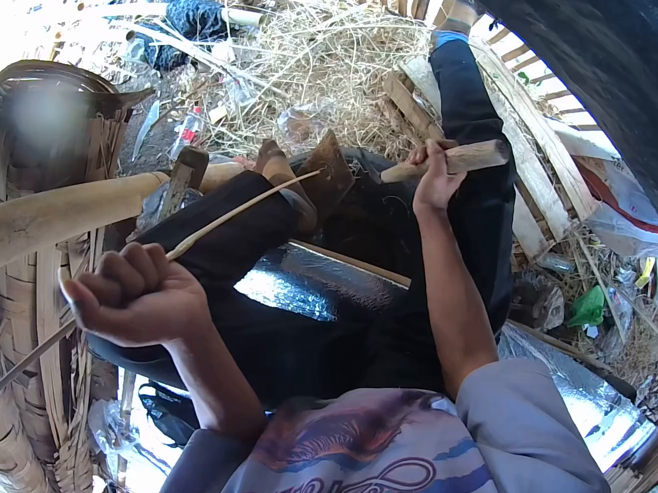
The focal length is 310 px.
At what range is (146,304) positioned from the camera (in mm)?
176

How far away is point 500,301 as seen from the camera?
1.369 ft

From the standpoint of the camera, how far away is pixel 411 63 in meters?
0.676

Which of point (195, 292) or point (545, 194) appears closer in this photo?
point (195, 292)

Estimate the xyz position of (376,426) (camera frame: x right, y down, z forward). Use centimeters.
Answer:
(5.4, 18.5, 27.7)

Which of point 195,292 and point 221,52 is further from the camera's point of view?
point 221,52

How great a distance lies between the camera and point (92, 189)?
14.91 inches

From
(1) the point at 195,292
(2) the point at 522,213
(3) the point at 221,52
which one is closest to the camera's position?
(1) the point at 195,292

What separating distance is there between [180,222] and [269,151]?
1.097 ft

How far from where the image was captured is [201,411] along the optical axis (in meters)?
0.262

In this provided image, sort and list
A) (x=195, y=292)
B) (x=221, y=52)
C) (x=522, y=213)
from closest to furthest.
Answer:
(x=195, y=292) → (x=522, y=213) → (x=221, y=52)

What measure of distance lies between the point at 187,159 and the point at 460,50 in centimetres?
64.8

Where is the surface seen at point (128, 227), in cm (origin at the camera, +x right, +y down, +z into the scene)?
(-45.1, -4.9, 58.8)

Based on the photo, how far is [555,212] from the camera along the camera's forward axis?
654mm

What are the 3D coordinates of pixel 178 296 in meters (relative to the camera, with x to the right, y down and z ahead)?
(-0.109, 0.036, 0.203)

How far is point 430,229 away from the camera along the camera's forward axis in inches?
16.63

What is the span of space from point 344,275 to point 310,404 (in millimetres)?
246

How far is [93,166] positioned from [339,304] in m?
0.524

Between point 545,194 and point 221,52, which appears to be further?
point 221,52

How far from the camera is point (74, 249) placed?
0.432 meters

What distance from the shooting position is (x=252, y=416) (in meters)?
0.276

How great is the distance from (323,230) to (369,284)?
0.260m

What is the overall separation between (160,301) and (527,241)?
776 mm
